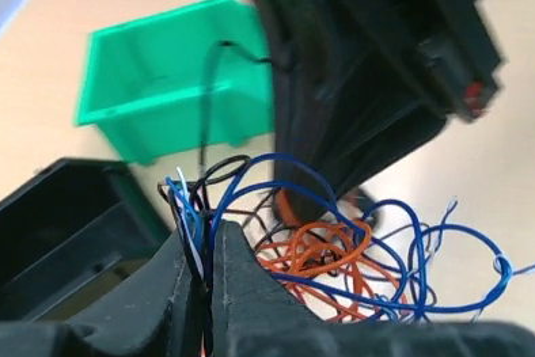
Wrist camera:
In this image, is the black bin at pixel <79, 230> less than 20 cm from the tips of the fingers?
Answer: No
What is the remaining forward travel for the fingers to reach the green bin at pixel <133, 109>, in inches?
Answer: About 9.3 in
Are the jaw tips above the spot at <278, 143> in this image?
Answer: No
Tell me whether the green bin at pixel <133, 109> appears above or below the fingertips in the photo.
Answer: Above
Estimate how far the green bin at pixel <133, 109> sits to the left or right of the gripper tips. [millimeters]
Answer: 75 mm left
